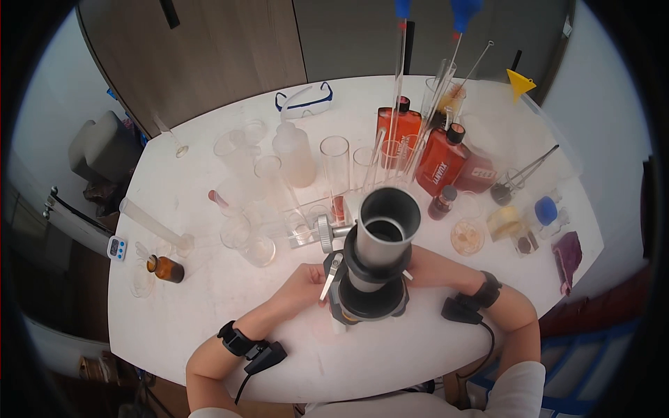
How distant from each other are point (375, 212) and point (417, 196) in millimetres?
95

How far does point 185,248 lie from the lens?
0.36m

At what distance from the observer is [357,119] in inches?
20.39

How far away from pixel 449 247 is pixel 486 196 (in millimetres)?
151

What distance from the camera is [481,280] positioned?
0.22 m

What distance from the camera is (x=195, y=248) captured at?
14.25 inches

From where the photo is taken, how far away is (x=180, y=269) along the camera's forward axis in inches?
13.15

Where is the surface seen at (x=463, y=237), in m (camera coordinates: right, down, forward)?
(0.238, 0.050, 0.333)

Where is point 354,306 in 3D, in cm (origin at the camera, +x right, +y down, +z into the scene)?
(2.0, 8.2, 17.0)

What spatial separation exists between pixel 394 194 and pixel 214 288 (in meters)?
0.36

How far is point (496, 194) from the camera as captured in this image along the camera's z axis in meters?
0.35

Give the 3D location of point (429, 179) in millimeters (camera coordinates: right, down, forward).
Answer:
(177, -56, 356)

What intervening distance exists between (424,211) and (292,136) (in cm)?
26.6

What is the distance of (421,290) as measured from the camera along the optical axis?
0.912 feet

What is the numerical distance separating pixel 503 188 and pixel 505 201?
2.9 centimetres

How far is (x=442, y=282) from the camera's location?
0.23 meters

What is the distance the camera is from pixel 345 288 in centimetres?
18.3
